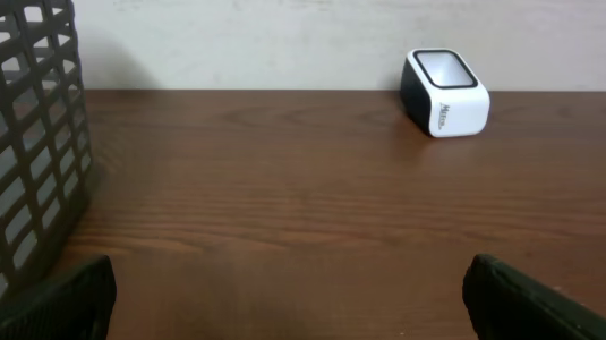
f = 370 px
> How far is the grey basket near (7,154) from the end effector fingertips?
Distance from the fingertips to the grey basket near (7,154): 21.9 centimeters.
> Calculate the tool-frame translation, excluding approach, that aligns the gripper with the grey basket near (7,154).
Move the gripper 17.4 centimeters to the left and 3.3 centimeters down.
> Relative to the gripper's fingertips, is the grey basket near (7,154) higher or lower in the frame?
The grey basket near (7,154) is higher in the frame.
